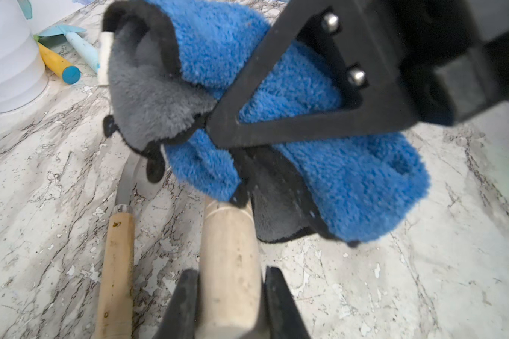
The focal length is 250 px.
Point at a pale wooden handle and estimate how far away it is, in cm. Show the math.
Position in the image: (114, 322)
Edges: (100, 284), (131, 286)
Size in pixels = √((131 - 100)² + (286 - 284)²) = 31 px
Actual size ≈ 2.2 cm
Depth = focal length · actual size / size in pixels = 250 · 2.2 / 31 = 17.7 cm
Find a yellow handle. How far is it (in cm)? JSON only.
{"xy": [69, 73], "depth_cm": 34.9}
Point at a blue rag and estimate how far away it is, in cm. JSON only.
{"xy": [365, 175], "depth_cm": 9.5}
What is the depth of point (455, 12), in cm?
6.1
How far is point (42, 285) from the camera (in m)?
0.20
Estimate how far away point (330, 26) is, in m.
0.08
